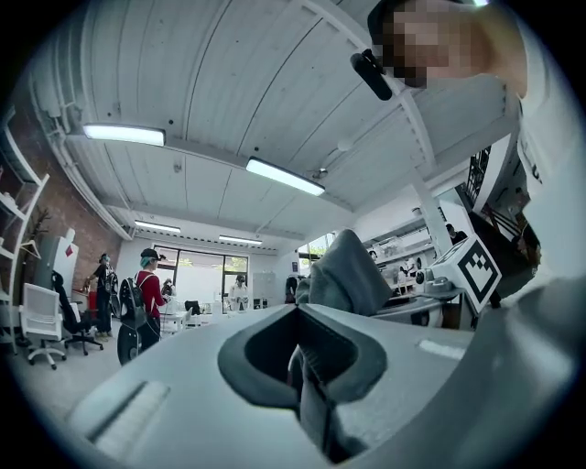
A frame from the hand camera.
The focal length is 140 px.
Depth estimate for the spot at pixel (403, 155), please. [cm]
171.8 cm.
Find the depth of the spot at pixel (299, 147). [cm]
168.3 cm.
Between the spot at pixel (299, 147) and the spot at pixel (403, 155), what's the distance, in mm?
1703 mm.
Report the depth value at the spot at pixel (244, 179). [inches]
83.8 in.
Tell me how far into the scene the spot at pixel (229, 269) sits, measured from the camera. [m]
4.819 m.
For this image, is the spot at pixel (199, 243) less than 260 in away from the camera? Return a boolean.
True
